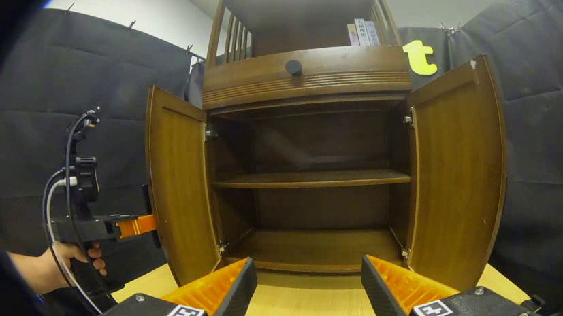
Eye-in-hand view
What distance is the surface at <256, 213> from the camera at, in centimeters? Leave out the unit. 93.8
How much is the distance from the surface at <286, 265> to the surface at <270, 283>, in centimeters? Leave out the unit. 11.0
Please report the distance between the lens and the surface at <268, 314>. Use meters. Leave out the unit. 0.430
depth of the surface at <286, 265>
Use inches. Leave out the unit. 22.6
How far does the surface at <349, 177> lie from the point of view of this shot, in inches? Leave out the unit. 21.4
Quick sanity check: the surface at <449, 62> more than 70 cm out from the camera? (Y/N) Y.
